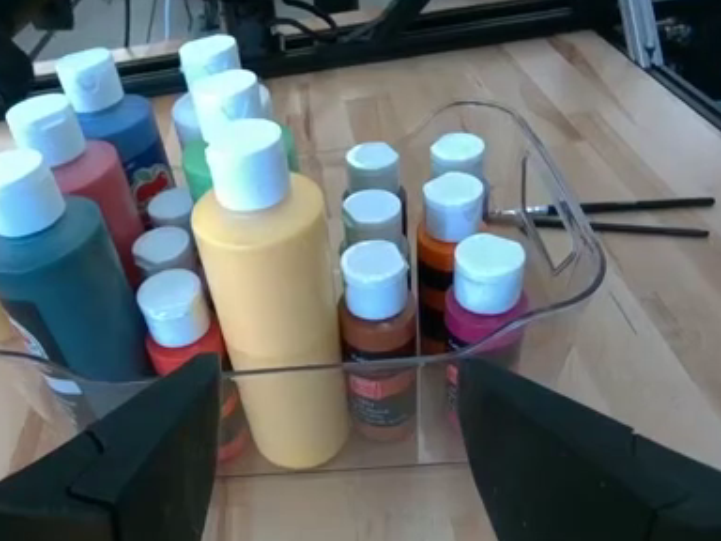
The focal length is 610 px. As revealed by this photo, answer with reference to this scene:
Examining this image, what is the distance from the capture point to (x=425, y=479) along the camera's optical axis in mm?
286

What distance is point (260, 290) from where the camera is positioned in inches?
8.33

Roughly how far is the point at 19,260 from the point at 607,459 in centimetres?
19.9

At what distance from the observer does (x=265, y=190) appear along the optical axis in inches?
8.04

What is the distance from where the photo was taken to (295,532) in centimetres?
26.8

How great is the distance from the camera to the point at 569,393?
32.0cm

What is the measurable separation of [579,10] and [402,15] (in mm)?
189

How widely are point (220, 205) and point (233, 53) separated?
10.0 centimetres

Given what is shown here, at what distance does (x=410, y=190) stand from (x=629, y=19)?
318 millimetres

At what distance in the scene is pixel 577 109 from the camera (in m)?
0.547

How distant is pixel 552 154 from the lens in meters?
0.494

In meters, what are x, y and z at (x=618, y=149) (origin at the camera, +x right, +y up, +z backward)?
(0.195, 0.093, -0.493)

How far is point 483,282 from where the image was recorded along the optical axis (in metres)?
0.239

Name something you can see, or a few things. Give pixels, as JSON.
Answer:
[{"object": "clear tray", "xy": [562, 241]}]

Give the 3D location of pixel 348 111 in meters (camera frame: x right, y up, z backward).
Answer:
(-0.014, 0.152, -0.585)

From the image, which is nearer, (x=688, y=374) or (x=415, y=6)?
(x=688, y=374)

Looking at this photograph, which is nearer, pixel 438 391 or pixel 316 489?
pixel 438 391

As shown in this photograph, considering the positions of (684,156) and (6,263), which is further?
(684,156)
